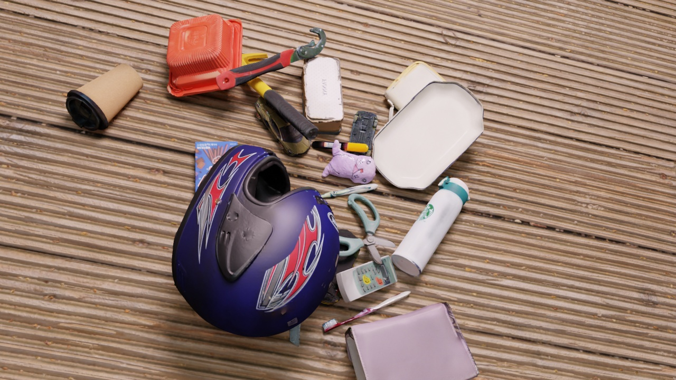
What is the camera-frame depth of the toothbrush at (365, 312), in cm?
92.6
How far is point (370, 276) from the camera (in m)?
0.908
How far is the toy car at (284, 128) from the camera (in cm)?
103.8
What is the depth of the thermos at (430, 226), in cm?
98.9
